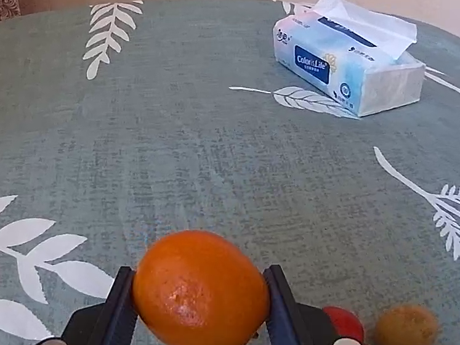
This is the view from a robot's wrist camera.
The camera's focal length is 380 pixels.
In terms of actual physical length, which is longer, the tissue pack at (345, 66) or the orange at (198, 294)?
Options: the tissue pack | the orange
the tissue pack
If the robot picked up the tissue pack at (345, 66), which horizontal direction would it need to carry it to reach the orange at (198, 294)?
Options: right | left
left
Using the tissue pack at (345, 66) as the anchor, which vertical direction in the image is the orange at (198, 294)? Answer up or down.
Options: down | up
down
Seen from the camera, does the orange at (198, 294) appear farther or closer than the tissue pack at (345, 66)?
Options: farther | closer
closer
